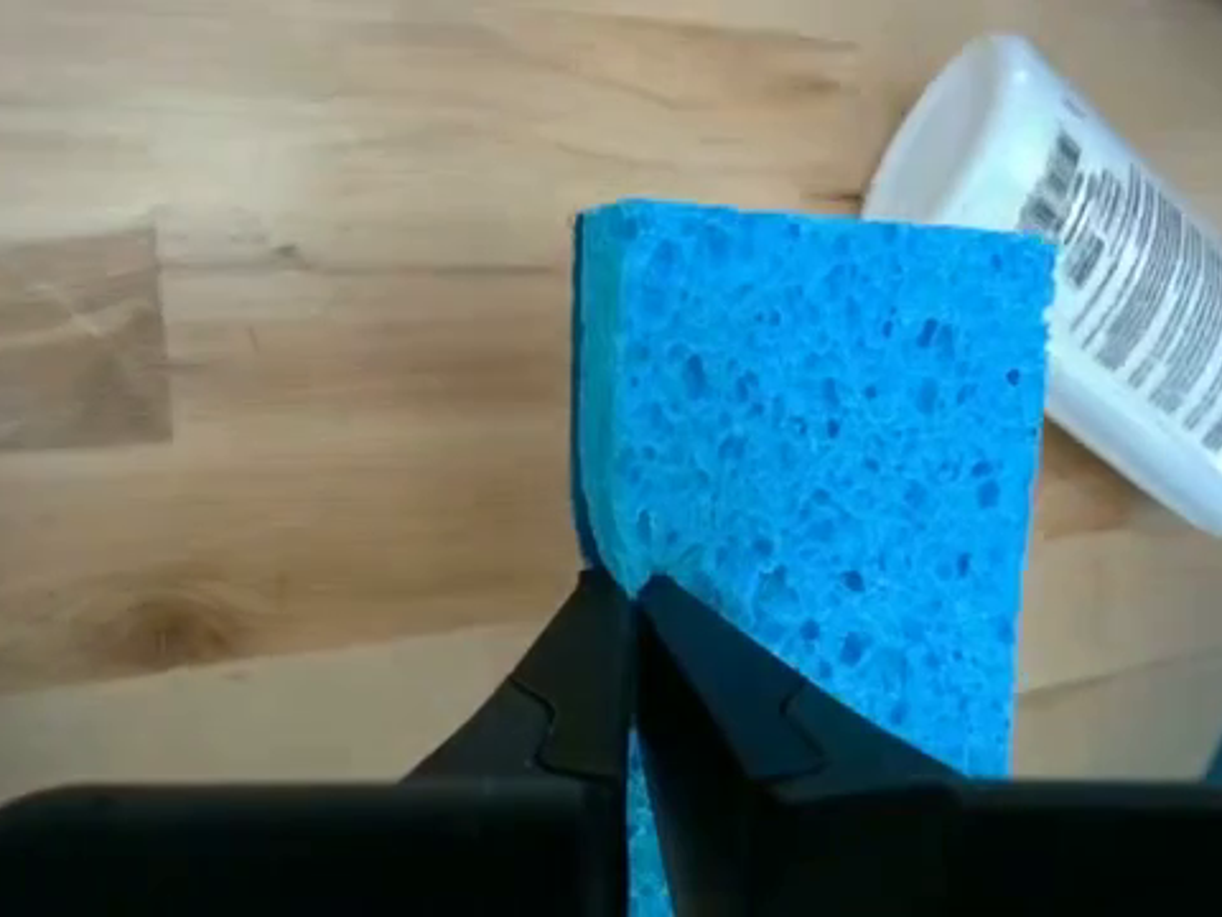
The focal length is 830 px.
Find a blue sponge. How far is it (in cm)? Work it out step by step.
Position in the image: (823, 472)
Edge pixels: (575, 466), (1029, 506)
Size in the image = √((1029 - 575)² + (506 - 466)²) = 456 px
True size ≈ 6.2 cm
Depth = focal length × true size / size in the image = 830 × 6.2 / 456 = 11.3 cm
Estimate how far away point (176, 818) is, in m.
0.034
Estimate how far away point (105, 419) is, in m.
0.151
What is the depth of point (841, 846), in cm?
4.6
